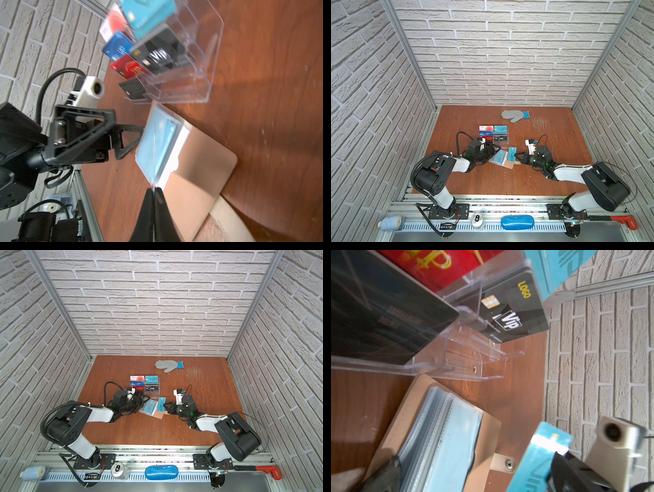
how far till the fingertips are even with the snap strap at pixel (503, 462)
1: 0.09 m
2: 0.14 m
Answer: 1
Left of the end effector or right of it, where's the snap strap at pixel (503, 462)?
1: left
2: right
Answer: 2
